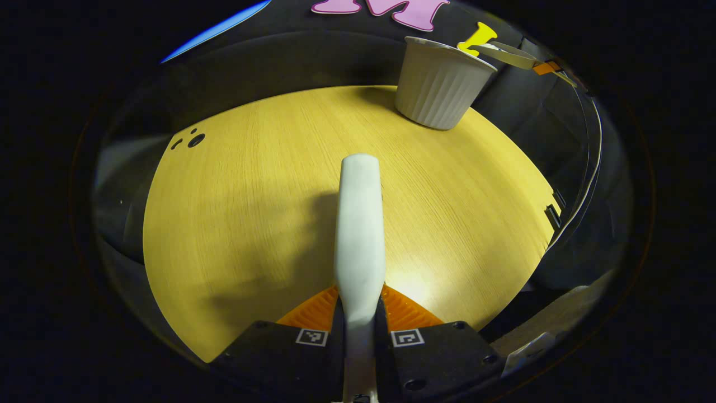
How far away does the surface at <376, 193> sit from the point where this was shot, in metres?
0.142 metres
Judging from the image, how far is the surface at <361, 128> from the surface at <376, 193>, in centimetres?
24.7 centimetres
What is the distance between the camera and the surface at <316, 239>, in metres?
0.215 metres
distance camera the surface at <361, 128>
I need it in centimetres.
32.7 centimetres
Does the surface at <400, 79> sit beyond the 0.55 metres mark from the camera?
No
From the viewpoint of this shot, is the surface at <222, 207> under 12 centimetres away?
No
